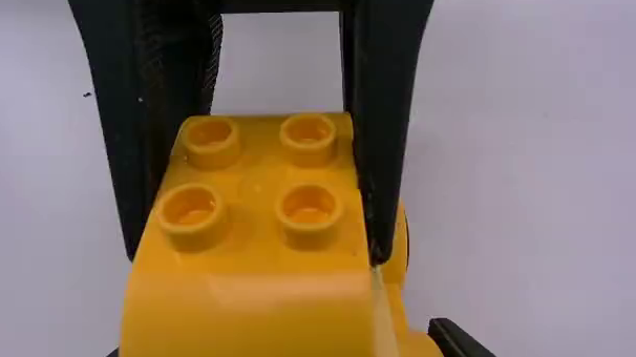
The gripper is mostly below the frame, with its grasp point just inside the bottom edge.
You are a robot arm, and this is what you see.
I need to move sideways to line up with the curved yellow block seen at column 249, row 356, and the move is 0.8 cm to the left.
